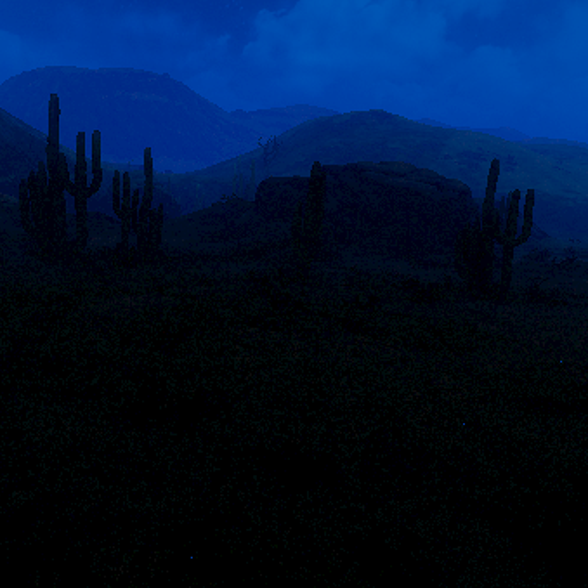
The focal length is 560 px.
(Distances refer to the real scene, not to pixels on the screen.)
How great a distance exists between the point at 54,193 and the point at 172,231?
10793mm

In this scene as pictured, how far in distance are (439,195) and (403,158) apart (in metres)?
55.1

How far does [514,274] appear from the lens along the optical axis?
22.7 meters

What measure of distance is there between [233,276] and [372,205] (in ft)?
45.9

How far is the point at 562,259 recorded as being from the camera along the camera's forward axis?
3257cm

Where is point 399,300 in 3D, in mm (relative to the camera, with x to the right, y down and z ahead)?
(2699, 159, 15023)

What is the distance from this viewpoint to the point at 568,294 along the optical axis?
18.1 meters

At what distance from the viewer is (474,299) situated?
16.3 m

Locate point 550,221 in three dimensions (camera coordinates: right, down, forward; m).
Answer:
(29.29, -8.56, 68.33)

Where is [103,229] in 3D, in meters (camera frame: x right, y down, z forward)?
(-10.39, -3.52, 29.01)

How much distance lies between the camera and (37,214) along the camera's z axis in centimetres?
1790

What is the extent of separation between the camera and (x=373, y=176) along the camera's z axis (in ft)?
101

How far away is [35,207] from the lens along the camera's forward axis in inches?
712

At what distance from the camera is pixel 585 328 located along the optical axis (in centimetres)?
1300

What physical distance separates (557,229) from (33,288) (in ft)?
217

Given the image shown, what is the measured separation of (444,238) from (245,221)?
10035 mm

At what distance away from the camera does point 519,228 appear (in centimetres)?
4476
